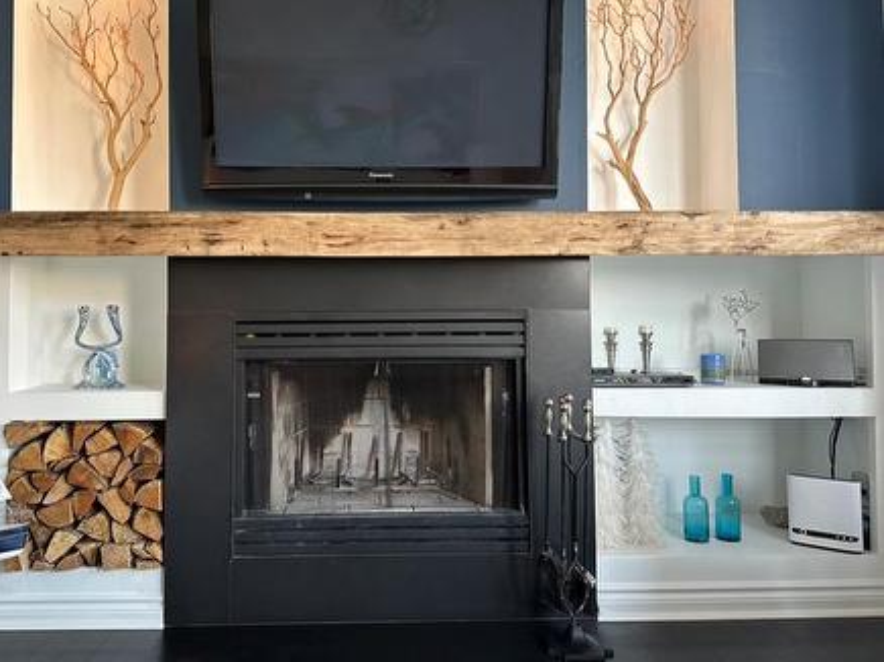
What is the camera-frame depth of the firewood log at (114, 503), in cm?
220.7
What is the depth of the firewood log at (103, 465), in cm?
220.9
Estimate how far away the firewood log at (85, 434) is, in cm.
221.5
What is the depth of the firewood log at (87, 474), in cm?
220.1
